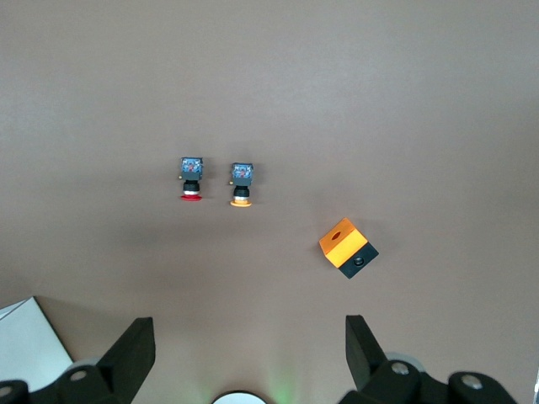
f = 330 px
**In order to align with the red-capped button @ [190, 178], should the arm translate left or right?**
Left for the red-capped button @ [190, 178].

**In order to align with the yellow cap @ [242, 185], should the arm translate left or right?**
Left for the yellow cap @ [242, 185].

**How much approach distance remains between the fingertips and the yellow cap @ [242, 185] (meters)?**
0.423 meters forward.

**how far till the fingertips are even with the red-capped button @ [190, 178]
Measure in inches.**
16.5 inches or so.

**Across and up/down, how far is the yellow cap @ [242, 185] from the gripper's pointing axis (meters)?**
Go 0.037 meters left and 0.043 meters up.

